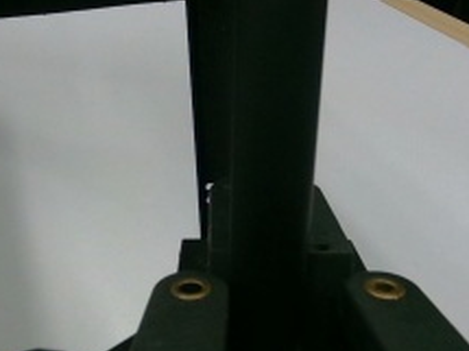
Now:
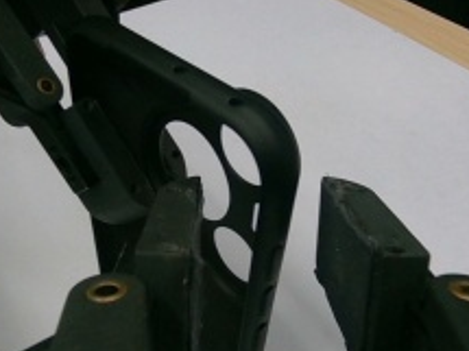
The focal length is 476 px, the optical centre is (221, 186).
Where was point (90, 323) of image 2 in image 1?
on the gripper
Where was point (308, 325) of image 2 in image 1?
hidden
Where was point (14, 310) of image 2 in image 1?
[28, 219]
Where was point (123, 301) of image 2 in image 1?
on the gripper
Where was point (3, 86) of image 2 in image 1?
moved
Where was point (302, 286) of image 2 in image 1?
hidden
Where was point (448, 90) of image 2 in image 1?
out of view
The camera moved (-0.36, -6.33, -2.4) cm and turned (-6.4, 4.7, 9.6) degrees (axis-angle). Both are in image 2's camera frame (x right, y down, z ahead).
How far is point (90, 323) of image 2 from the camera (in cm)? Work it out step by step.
Same point in image 1: it moves with the camera, so can't triangulate
Estimated depth ≈ 6.0 cm
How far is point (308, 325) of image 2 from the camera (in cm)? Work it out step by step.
Same point in image 1: hidden, so can't triangulate
Estimated depth ≈ 26.0 cm
